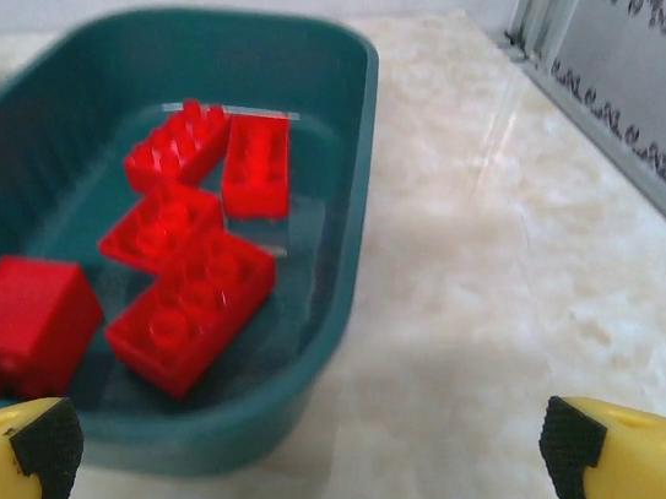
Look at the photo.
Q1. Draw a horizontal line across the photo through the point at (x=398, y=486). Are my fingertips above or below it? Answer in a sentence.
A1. In the photo, the fingertips are above the point at (x=398, y=486).

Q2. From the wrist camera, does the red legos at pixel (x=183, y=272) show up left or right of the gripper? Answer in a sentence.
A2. For alignment with the red legos, the direction of travel is left.

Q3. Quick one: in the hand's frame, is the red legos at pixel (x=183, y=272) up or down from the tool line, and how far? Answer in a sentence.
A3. For the arm to point straight at the red legos at pixel (x=183, y=272), its up/down shift in the gripper's own frame is 2.4 centimeters down.

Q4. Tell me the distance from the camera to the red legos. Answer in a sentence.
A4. The camera sees the red legos at a depth of 19.5 centimeters.

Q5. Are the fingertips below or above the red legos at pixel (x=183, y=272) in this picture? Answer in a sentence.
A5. The fingertips appear below the red legos at pixel (x=183, y=272) in the picture.

